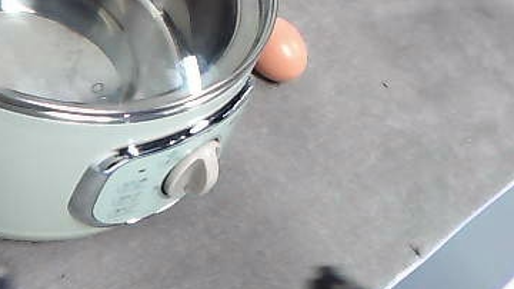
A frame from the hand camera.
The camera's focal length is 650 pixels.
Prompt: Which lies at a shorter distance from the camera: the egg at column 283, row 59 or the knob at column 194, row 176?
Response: That would be the knob.

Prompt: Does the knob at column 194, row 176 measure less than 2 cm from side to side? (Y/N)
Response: N

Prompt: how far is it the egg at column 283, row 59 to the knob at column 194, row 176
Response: About 0.21 m.

